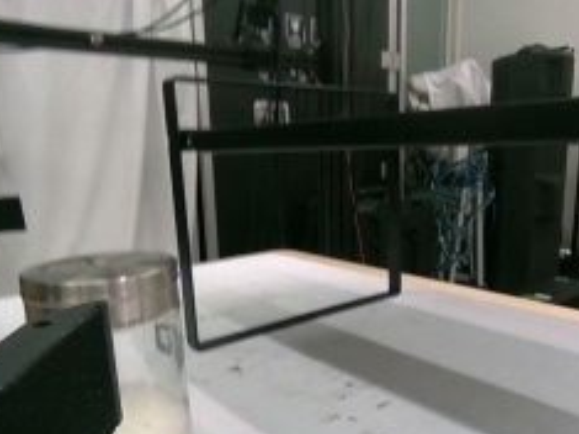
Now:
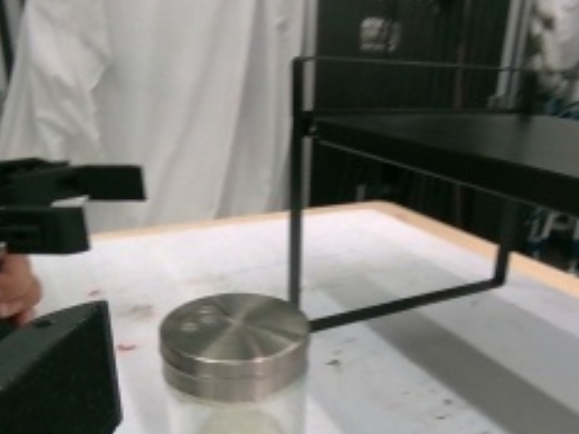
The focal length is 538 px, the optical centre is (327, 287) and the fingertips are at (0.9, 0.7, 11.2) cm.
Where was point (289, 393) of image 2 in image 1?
[158, 324]
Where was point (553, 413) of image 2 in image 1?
[450, 379]
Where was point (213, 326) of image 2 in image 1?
[77, 267]
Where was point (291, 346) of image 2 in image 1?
[154, 270]
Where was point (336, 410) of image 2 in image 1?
[237, 404]
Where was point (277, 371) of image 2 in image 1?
[141, 292]
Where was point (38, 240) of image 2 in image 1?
out of view
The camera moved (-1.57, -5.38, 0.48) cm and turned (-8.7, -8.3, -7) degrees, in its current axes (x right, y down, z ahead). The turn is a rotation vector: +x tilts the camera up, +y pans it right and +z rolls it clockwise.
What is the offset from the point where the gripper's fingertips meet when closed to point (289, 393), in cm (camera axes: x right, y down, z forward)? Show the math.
In image 1: (158, 324)
Lens distortion: small
With the camera's turn undone = (158, 324) rotated by (8.7, 8.3, 7) degrees = (242, 227)
Shift in y = 227 - 393 = -166 px
Pixels from centre = 227 - 287 = -60 px
Depth = (focal length · move down - pixels from centre · move ahead) / shift = (538 · (-5.38) - (-60) · 0.48) / (-166) = (-2894.44 - (-28.8)) / (-166) = -2865.64 / (-166) = 17.3 cm
Right of the camera = (x - centre x) · depth / focal length = (289 - 327) · 17.3 / 538 = -1.2 cm
Down from the camera = (y - centre y) · depth / focal length = (393 - 287) · 17.3 / 538 = 3.4 cm
From the fingertips = (right, down, depth) - fingertips = (-1.2, 3.4, 17.3) - (0.9, 0.7, 11.2) = (-2.1, 2.7, 6.1) cm
Between the fingers? no
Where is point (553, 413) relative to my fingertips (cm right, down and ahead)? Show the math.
In image 1: (450, 379)
Lens distortion: small
With the camera's turn undone = (450, 379) rotated by (8.7, 8.3, 7) degrees = (525, 318)
Shift in y = 318 - 413 = -95 px
Pixels from centre = 318 - 287 = 31 px
Depth = (focal length · move down - pixels from centre · move ahead) / shift = (538 · (-5.38) - 31 · 0.48) / (-95) = (-2894.44 - 14.88) / (-95) = -2909.32 / (-95) = 30.6 cm
Right of the camera = (x - centre x) · depth / focal length = (553 - 327) · 30.6 / 538 = 12.9 cm
Down from the camera = (y - centre y) · depth / focal length = (413 - 287) · 30.6 / 538 = 7.2 cm
From the fingertips = (right, down, depth) - fingertips = (12.9, 7.2, 30.6) - (0.9, 0.7, 11.2) = (12.0, 6.5, 19.4) cm
Between the fingers? no
